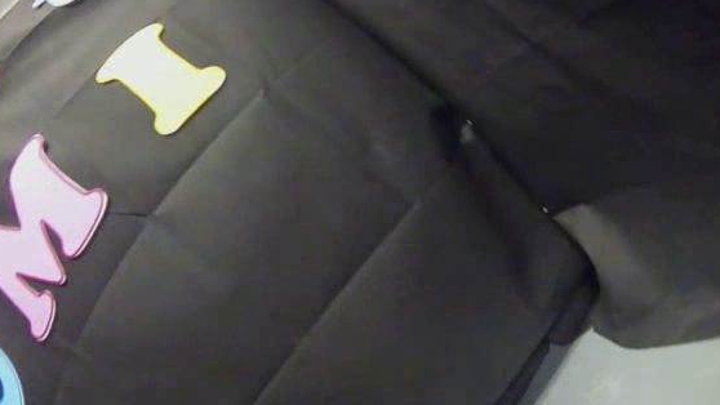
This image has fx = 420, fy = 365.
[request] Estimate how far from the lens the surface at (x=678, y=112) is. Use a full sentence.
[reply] From the lens, the surface at (x=678, y=112) is about 43.0 centimeters away.
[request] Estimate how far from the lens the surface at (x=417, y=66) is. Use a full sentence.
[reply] From the lens, the surface at (x=417, y=66) is about 69.6 centimeters away.
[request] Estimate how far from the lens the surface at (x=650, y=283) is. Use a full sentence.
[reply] From the lens, the surface at (x=650, y=283) is about 59.6 centimeters away.
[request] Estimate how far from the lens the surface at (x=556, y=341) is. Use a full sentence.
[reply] From the lens, the surface at (x=556, y=341) is about 74.3 centimeters away.
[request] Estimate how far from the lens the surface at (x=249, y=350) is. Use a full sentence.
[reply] From the lens, the surface at (x=249, y=350) is about 65.4 centimeters away.
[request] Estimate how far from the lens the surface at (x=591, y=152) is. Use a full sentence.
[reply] From the lens, the surface at (x=591, y=152) is about 58.6 centimeters away.
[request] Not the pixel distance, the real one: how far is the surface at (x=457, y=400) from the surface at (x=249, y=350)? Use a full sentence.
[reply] The surface at (x=457, y=400) and the surface at (x=249, y=350) are 39.4 centimeters apart.
